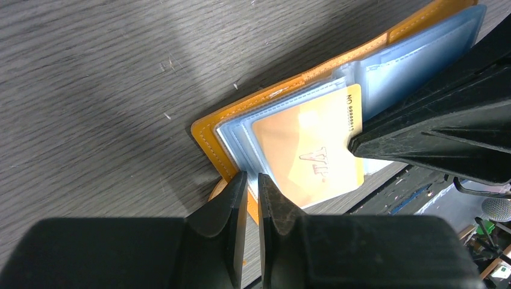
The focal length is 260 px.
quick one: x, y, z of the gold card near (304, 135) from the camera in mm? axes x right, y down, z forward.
(25, -5, 136)
